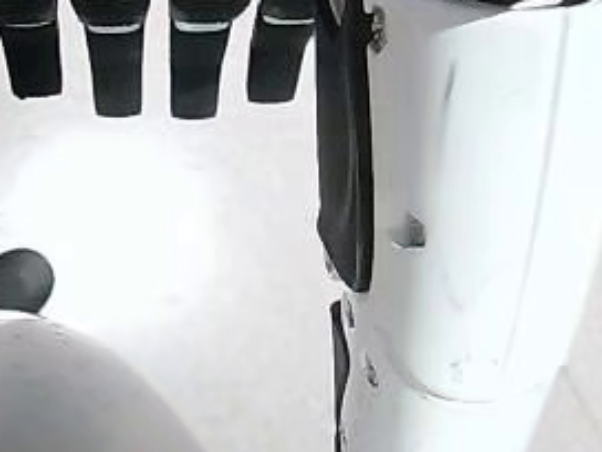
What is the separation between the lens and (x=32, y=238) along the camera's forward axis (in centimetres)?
71.0

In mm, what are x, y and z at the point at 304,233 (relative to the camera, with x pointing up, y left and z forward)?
(-8, 1, 816)

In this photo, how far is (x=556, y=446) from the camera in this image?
36.47 inches

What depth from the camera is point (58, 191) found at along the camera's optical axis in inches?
28.31

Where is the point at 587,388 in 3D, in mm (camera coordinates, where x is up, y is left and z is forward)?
(-185, -321, 941)

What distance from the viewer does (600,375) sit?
0.947m

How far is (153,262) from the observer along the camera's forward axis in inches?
29.76

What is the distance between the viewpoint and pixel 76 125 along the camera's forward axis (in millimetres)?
724

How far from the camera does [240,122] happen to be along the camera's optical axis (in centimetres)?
78.9

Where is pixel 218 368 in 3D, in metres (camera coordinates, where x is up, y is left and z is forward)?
(-0.152, 0.092, 0.782)

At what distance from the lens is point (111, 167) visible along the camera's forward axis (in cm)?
73.9

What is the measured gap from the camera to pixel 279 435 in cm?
80.7
